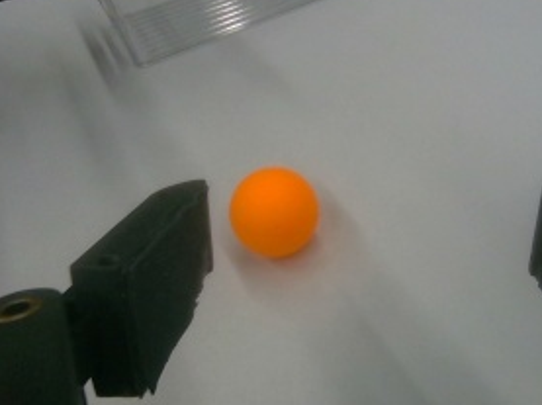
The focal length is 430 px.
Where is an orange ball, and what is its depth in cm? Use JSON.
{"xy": [272, 208], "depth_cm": 17.9}
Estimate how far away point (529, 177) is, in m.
0.23
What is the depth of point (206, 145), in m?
0.26
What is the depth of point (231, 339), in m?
0.18
